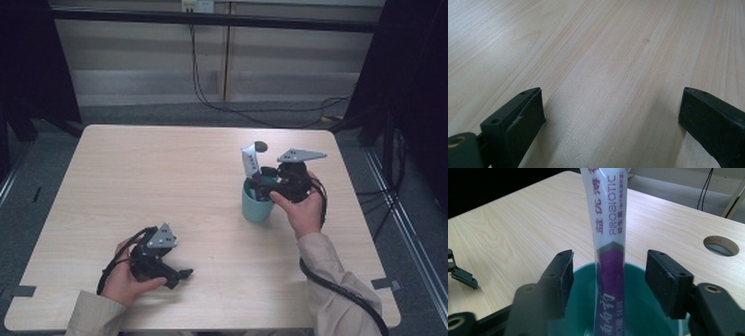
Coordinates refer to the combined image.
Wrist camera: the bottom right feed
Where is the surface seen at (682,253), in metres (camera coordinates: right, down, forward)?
(0.143, 0.003, 0.249)

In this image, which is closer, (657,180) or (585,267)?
(585,267)

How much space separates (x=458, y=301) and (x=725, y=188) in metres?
1.459

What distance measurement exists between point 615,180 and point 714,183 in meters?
1.369

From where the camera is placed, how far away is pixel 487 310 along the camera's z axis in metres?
0.216

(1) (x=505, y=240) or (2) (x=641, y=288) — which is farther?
(1) (x=505, y=240)

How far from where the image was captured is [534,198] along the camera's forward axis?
1.471 feet

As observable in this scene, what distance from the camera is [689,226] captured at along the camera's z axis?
0.290 metres

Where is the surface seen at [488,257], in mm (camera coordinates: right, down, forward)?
(-210, 11, 296)

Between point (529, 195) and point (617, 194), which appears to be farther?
point (529, 195)

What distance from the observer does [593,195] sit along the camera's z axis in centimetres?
6.5

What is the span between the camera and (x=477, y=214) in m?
0.422

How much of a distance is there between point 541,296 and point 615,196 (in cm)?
5.6

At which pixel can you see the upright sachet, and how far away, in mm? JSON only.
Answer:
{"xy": [609, 231], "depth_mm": 81}

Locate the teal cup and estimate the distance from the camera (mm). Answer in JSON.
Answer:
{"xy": [644, 308], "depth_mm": 137}

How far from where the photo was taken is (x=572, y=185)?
481mm

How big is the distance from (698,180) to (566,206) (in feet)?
3.856

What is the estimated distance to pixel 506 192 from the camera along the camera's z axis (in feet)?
2.284

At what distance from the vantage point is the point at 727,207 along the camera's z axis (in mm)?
1019
